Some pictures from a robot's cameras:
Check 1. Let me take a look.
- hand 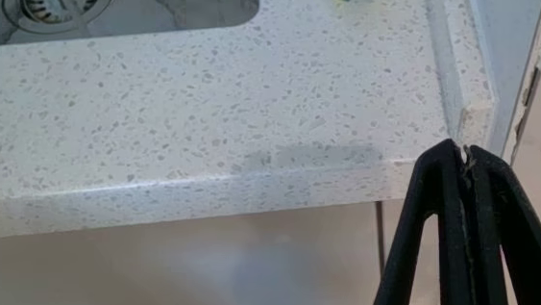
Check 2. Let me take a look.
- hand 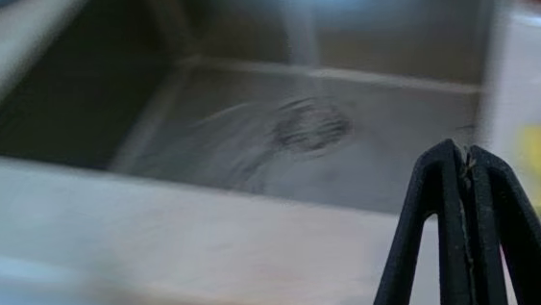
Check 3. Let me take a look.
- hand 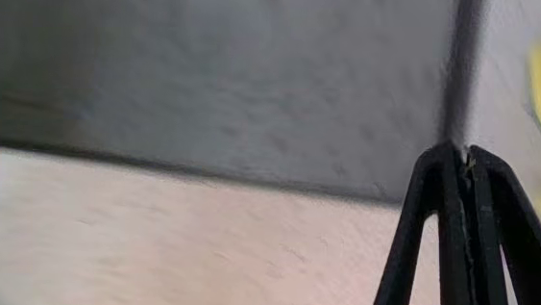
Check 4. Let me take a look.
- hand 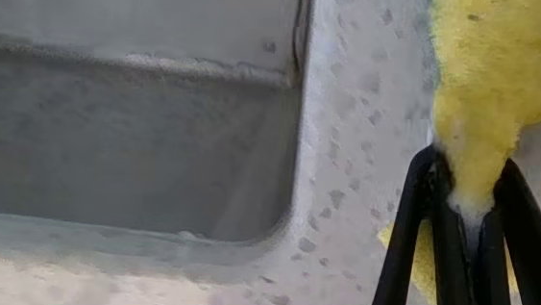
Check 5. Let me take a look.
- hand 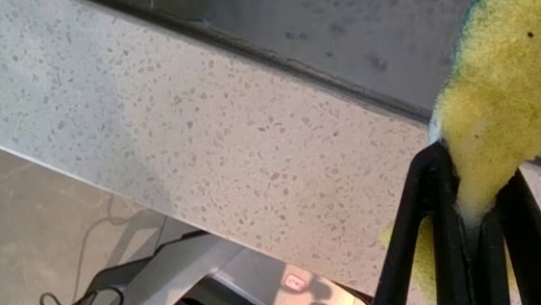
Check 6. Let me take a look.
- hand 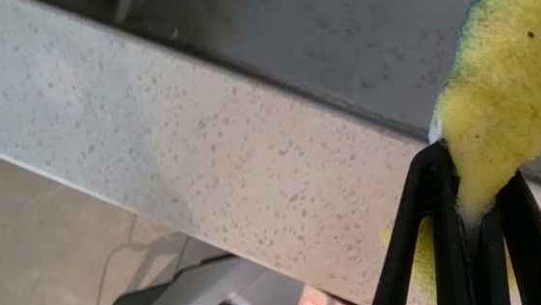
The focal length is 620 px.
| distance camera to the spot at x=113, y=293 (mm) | 1466 |
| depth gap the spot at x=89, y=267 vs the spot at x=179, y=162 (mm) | 1088 |
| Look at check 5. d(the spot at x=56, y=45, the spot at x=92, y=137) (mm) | 59 |
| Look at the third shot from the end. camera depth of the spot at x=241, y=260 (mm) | 148 |
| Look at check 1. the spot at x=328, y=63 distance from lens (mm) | 349 |
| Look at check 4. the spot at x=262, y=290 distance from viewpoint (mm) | 146 |
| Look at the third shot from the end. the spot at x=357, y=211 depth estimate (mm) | 138 |
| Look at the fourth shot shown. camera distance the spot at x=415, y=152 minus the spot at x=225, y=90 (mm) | -218 |
